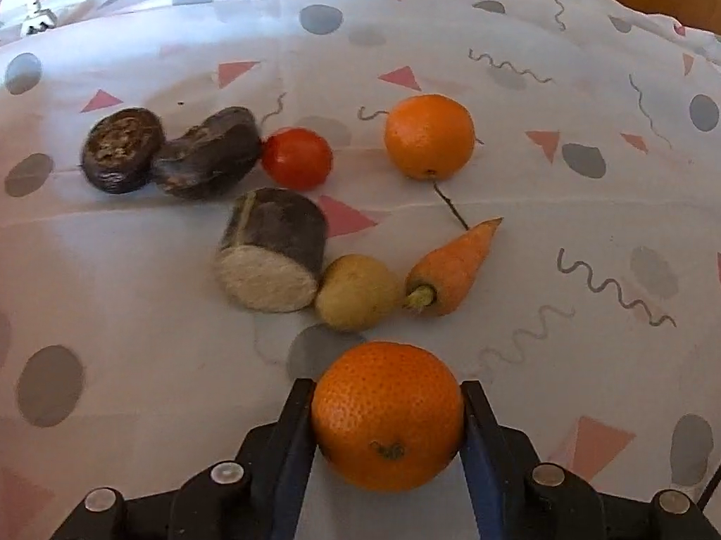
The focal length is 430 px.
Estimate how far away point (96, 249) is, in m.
0.149
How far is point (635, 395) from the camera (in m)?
0.148
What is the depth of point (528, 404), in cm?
14.3
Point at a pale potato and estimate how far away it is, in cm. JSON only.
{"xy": [358, 293], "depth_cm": 13.8}
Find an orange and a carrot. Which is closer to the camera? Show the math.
Orange: at (386, 417), depth ≈ 9.3 cm
Carrot: at (451, 266), depth ≈ 15.1 cm
Compare the depths: 9.3 < 15.1
Answer: orange
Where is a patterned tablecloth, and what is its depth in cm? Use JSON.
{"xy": [600, 209], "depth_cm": 20.9}
